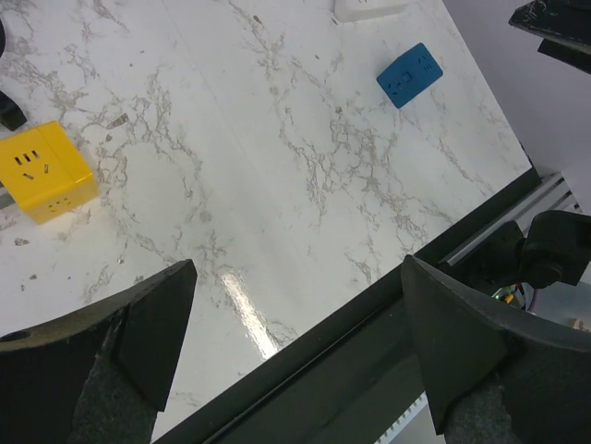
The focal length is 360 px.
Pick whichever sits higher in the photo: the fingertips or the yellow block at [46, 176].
The yellow block at [46, 176] is higher in the photo.

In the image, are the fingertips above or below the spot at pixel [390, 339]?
In the image, the fingertips are above the spot at pixel [390, 339].

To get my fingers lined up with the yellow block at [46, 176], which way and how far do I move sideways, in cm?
20.3 centimetres left or so.

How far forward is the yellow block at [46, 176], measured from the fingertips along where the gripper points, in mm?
Approximately 132 millimetres.

